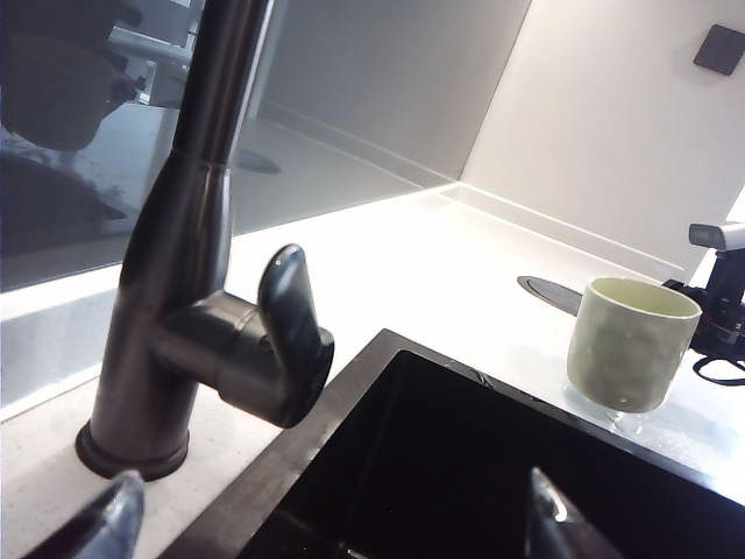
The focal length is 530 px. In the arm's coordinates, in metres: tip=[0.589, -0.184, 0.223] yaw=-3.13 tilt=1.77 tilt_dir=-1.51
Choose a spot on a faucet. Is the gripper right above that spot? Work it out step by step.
Faucet: pixel (182, 332)
Where the gripper would land: below the image
Error right in the image ≈ -0.066 m
Error up in the image ≈ 0.116 m
Image right, in the arm's axes = (cos(yaw), sin(yaw)) = (cos(-3.13), sin(-3.13)) = (-1.000, -0.012)
Image up, in the arm's axes = (-sin(yaw), cos(yaw)) = (0.012, -1.000)
Move = error right × image right + error up × image up = -0.066 × (-1.000, -0.012) + 0.116 × (0.012, -1.000) = (0.067, -0.115) m
Target = tip + move = (0.589, -0.184) + (0.067, -0.115) = (0.656, -0.299) m
Length of the move = √(0.067² + (-0.115)²) = 0.133 m
Lined up (within 0.02 m)? 0.133 ≥ 0.02, so no
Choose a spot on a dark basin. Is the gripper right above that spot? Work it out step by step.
Dark basin: pixel (420, 476)
Where the gripper would land: below the image
Error right in the image ≈ 0.096 m
Error up in the image ≈ 0.309 m
Image right, in the arm's axes = (cos(yaw), sin(yaw)) = (cos(-3.13), sin(-3.13)) = (-1.000, -0.012)
Image up, in the arm's axes = (-sin(yaw), cos(yaw)) = (0.012, -1.000)
Move = error right × image right + error up × image up = 0.096 × (-1.000, -0.012) + 0.309 × (0.012, -1.000) = (-0.092, -0.310) m
Target = tip + move = (0.589, -0.184) + (-0.092, -0.310) = (0.497, -0.494) m
Length of the move = √((-0.092)² + (-0.310)²) = 0.323 m
Lined up (within 0.02 m)? 0.323 ≥ 0.02, so no
